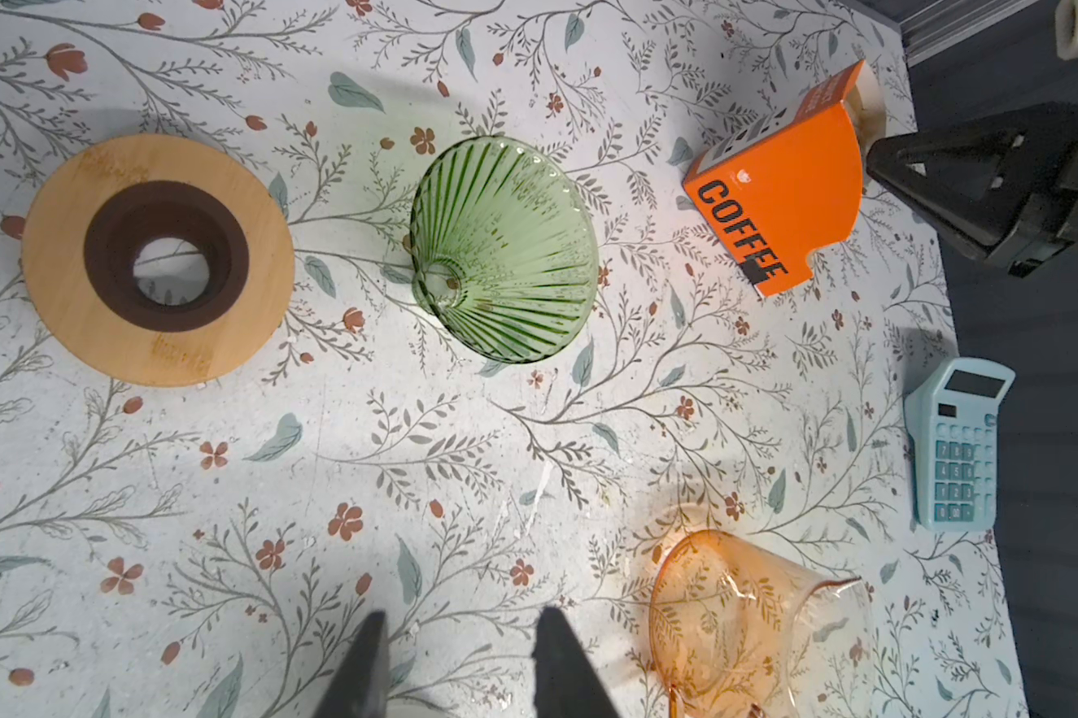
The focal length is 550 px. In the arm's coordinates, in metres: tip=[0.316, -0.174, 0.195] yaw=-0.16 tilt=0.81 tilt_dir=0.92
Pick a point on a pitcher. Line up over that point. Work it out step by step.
Pitcher: pixel (761, 631)
Spot straight below the gripper: (279, 536)
Gap right in the picture ~ 0.251 m
Gap up in the picture ~ -0.056 m
Picture right, in the arm's axes = (cos(yaw), sin(yaw)) = (cos(-0.16), sin(-0.16)) = (0.987, -0.159)
Picture up, in the arm's axes = (-sin(yaw), cos(yaw)) = (0.159, 0.987)
Move = gap right * picture right + gap up * picture up = 0.251 * (0.987, -0.159) + (-0.056) * (0.159, 0.987) = (0.239, -0.095) m
Goal = tip + move = (0.316, -0.174) + (0.239, -0.095) = (0.555, -0.269) m
Distance to move = sqrt(0.239**2 + (-0.095)**2) = 0.257 m
Lined up before moving (within 0.02 m)? 0.257 >= 0.02, so no
